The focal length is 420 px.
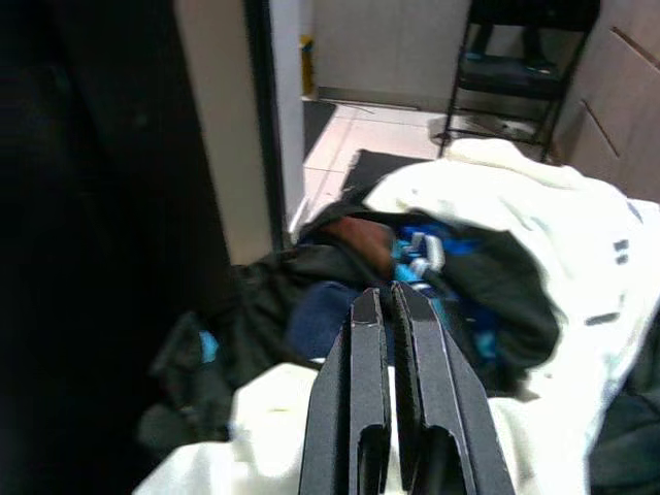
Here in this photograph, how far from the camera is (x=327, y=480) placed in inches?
2.46

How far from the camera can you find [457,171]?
0.281m

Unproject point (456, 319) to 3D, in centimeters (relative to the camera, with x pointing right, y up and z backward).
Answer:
(5.9, -3.4, -19.9)

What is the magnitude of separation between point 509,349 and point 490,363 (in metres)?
0.012

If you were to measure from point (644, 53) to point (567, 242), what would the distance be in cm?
123.2

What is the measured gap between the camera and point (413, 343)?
8.2 centimetres

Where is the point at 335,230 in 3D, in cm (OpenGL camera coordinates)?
(0.1, 0.9, -23.4)

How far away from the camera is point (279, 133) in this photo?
1.083m

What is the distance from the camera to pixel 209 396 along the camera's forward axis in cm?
19.5

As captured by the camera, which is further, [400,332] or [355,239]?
[355,239]

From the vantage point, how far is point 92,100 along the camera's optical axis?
0.199 meters

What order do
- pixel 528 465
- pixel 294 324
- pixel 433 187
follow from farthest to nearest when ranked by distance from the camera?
1. pixel 433 187
2. pixel 294 324
3. pixel 528 465

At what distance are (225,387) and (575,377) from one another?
16.1 cm

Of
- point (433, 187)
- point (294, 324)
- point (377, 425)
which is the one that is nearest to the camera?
point (377, 425)

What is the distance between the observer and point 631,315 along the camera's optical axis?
0.211m

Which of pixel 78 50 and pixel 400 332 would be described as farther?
pixel 78 50

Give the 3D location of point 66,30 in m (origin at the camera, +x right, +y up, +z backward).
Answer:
(-0.114, 0.093, -0.178)

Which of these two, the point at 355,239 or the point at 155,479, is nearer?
the point at 155,479

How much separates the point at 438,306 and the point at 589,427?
3.13 inches

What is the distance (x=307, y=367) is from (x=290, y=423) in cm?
3.0

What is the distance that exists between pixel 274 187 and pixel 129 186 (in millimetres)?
933

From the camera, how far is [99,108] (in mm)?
203

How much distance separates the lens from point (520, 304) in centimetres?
20.0
